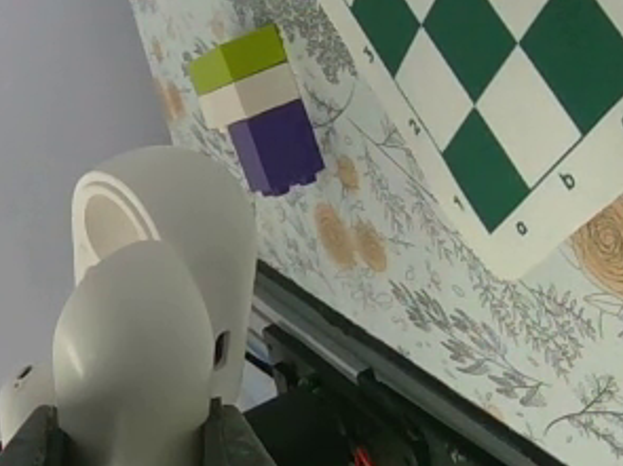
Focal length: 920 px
> Let me know the depth of the surface at (488,408).
Options: 43.1 centimeters | 23.8 centimeters
43.1 centimeters
> Which one is more distant from the lens: the surface at (246,144) or the surface at (533,321)?
Options: the surface at (246,144) | the surface at (533,321)
the surface at (246,144)
> Is the surface at (134,414) further away from the camera than the surface at (433,159)?
Options: No | Yes
No
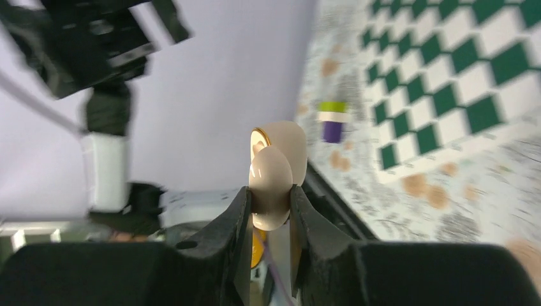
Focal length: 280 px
> Let me know the depth of the surface at (376,116).
Options: 45.7 centimeters | 29.5 centimeters
45.7 centimeters
> Which one is more distant from the lens: the surface at (456,14) or the surface at (66,90)?
Options: the surface at (456,14) | the surface at (66,90)
the surface at (456,14)
> Is the surface at (361,219) further away from the camera than the surface at (169,79)?
Options: Yes | No
No
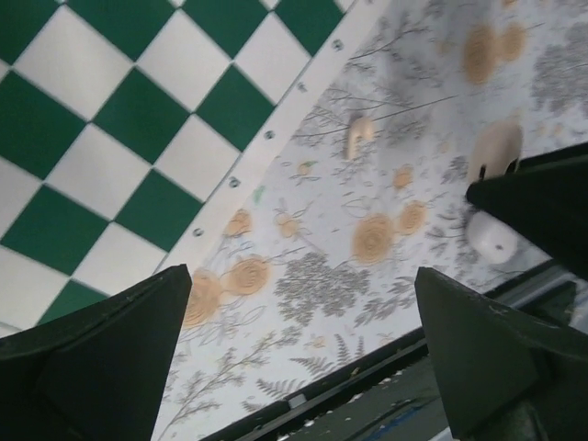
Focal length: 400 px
> Let me know the depth of the surface at (26,364).
Options: 12.2 centimeters | 3.3 centimeters | 1.7 centimeters | 6.4 centimeters
6.4 centimeters
> Which one is more distant from the lens: the surface at (261,253) or the surface at (98,269)?
Options: the surface at (261,253) | the surface at (98,269)
the surface at (261,253)
> Is the surface at (310,28) further away from the camera than the surface at (506,89)?
Options: Yes | No
No
